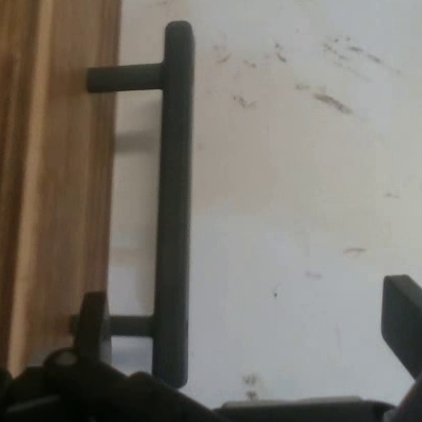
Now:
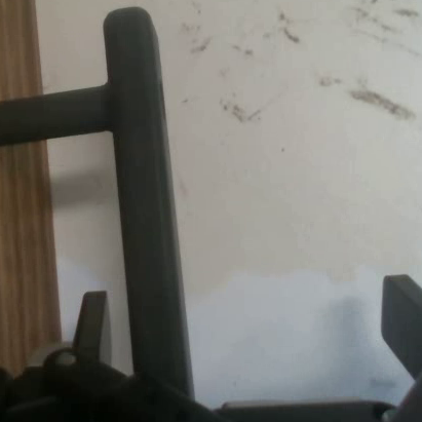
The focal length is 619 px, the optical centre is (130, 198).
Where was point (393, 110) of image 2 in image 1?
[340, 107]
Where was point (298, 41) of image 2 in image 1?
[285, 61]
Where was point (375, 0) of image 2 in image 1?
[336, 40]
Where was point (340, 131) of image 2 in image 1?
[305, 118]
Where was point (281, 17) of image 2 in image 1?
[276, 46]
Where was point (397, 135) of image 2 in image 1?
[341, 123]
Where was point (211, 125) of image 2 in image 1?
[224, 108]
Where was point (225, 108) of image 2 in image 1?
[234, 98]
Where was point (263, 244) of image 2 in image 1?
[248, 184]
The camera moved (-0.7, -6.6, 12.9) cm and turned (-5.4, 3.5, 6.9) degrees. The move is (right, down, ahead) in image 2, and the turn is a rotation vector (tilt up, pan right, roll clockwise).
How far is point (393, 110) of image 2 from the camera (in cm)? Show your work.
Same point in image 1: (340, 107)
Lens distortion: small
Corrected for the turn = (340, 107) rotated by (5.4, -3.5, -6.9) degrees = (287, 26)
Disparity in x = 287 - 393 = -106 px
Pixels from centre = 287 - 130 = 157 px
Depth = (focal length * move right - pixels from centre * move ahead) / disparity = (619 * (-0.7) - 157 * 12.9) / (-106) = (-433.3 - 2025.3) / (-106) = -2458.6 / (-106) = 23.2 cm
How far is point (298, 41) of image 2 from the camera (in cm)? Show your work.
Same point in image 1: (285, 61)
Lens distortion: small
Corrected for the turn = (285, 61) rotated by (5.4, -3.5, -6.9) degrees = (228, -15)
Disparity in x = 228 - 298 = -70 px
Pixels from centre = 228 - 130 = 98 px
Depth = (focal length * move right - pixels from centre * move ahead) / disparity = (619 * (-0.7) - 98 * 12.9) / (-70) = (-433.3 - 1264.2) / (-70) = -1697.5 / (-70) = 24.2 cm
